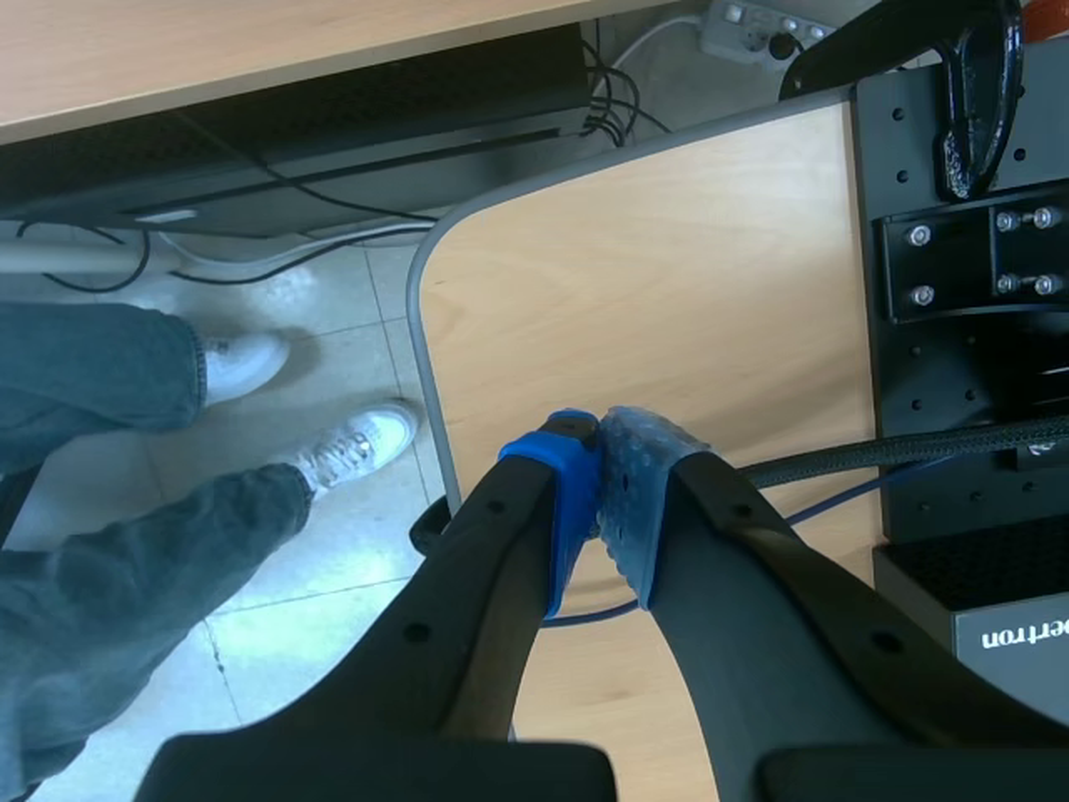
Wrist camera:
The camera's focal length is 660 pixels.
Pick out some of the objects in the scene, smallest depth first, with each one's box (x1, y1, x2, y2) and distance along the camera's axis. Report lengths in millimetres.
black metal clamp: [780, 0, 1024, 200], 304 mm
gray power supply box: [874, 516, 1069, 723], 306 mm
black cable: [740, 414, 1069, 488], 314 mm
black metal mounting plate: [854, 40, 1069, 541], 341 mm
black cable: [541, 458, 949, 628], 358 mm
white sneaker: [202, 332, 289, 406], 967 mm
white power strip: [700, 0, 835, 72], 979 mm
white sneaker: [282, 401, 419, 498], 1016 mm

